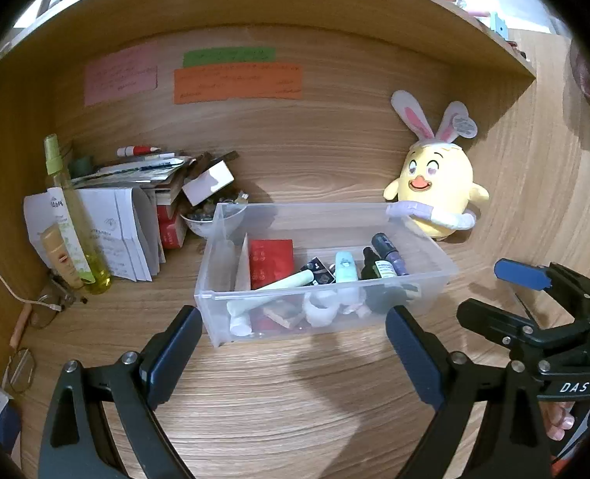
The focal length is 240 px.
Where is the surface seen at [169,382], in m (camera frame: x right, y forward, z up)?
(-0.047, 0.068, -0.053)

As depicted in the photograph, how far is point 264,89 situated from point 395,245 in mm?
318

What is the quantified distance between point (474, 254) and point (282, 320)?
1.293 ft

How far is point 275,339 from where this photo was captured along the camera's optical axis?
227mm

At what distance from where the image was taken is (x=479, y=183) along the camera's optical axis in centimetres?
34.7

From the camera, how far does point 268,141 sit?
0.376m

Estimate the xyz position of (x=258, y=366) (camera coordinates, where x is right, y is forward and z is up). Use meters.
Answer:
(-0.034, 0.200, -0.119)

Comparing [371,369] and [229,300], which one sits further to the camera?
[371,369]

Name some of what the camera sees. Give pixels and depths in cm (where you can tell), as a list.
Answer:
- bowl (213, 220)
- red packet (271, 259): 29.2 cm
- white tape roll (322, 309): 20.6 cm
- clear plastic bin (442, 259)
- pale green tube (287, 282)
- yellow spray bottle (71, 220)

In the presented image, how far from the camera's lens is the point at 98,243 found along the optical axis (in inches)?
9.44

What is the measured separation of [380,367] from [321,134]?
363 mm

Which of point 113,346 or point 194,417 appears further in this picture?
point 113,346

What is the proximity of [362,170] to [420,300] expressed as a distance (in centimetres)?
29.0

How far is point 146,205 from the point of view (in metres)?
0.257

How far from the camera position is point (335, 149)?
40.7 centimetres

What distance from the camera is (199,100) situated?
31.0 cm

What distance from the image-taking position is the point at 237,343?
0.722 feet

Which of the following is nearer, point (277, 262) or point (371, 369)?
point (371, 369)
